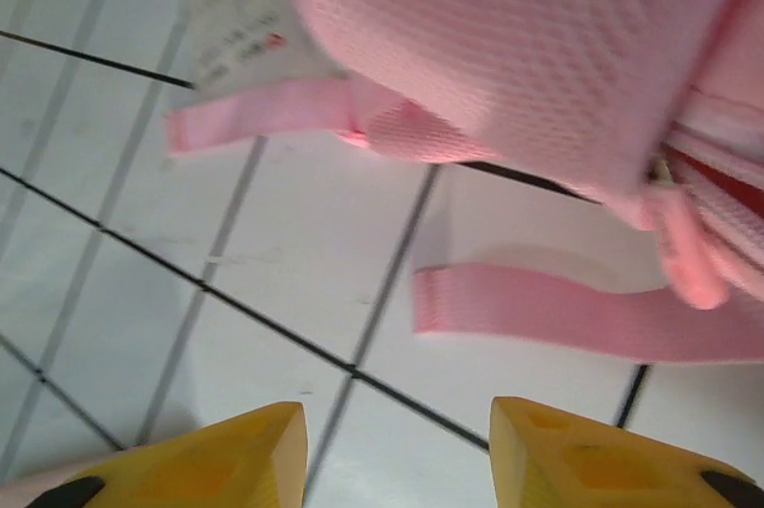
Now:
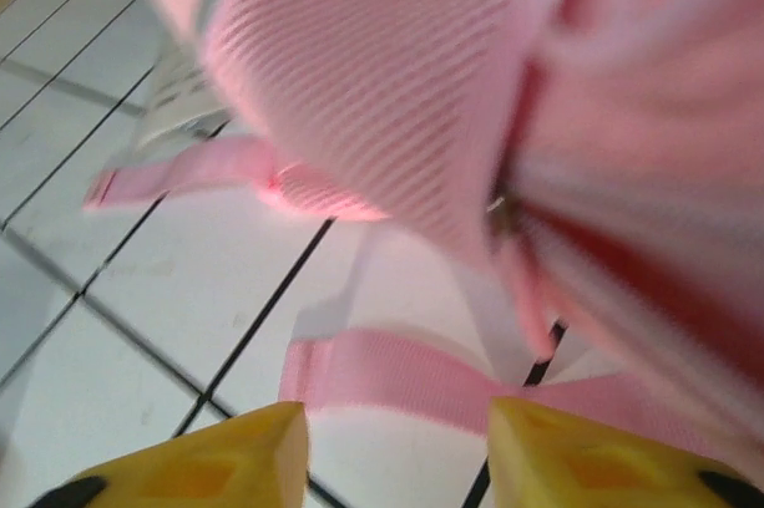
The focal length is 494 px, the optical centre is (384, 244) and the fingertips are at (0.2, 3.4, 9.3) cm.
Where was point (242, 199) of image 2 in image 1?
[330, 155]
